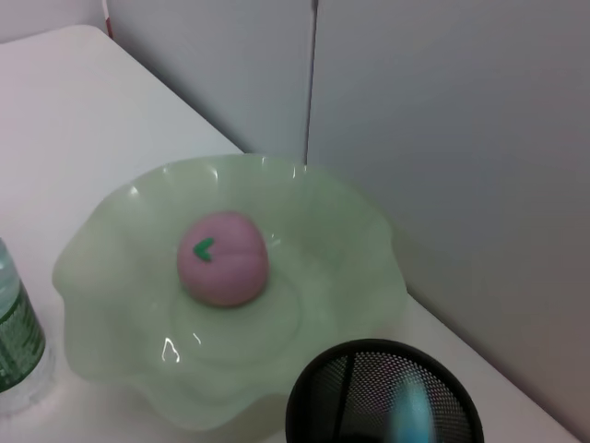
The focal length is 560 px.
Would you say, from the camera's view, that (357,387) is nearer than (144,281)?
Yes

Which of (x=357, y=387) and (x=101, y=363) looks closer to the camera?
(x=357, y=387)

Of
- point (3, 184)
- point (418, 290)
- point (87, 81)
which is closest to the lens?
point (418, 290)

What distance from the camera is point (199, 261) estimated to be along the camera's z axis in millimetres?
381

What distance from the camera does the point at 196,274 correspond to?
15.00 inches

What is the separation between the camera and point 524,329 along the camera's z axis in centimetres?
34.6

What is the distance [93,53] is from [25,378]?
0.432 meters

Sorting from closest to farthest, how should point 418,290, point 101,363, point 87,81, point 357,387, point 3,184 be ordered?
point 357,387 < point 101,363 < point 418,290 < point 3,184 < point 87,81

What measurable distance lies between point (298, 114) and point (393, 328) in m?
0.181

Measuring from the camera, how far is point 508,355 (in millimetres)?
367

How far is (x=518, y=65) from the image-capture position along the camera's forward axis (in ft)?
0.883

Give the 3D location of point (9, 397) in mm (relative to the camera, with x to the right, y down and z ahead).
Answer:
(-171, 103, 331)

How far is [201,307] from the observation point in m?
0.394

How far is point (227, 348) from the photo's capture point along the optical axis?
37.6 centimetres

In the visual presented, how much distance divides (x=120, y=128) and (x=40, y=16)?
0.234 m

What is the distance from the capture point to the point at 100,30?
26.89 inches

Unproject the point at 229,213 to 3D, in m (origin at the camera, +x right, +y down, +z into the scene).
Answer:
(-0.051, -0.006, 0.395)

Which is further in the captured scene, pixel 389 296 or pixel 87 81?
pixel 87 81

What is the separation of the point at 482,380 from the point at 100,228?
274 millimetres

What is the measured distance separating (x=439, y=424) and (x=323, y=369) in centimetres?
5.9

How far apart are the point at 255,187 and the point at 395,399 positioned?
21.0 cm

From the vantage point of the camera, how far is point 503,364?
374 mm

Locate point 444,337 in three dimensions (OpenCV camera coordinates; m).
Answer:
(0.101, 0.081, 0.394)
